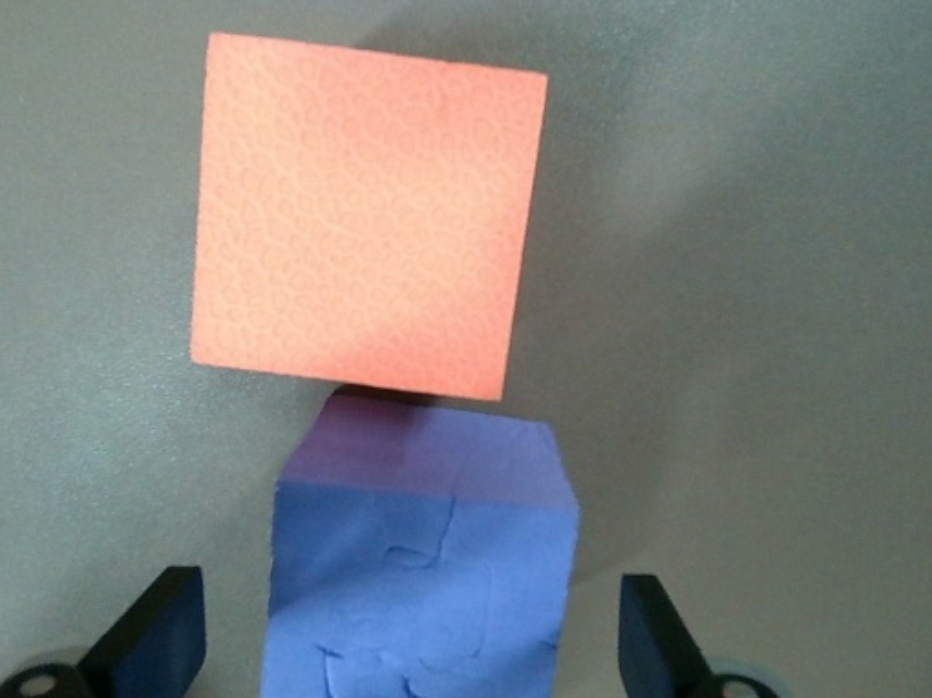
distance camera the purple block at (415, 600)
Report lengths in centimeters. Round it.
15 cm
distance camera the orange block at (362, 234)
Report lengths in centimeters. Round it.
13 cm
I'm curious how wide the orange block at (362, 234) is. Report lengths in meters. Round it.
0.06 m
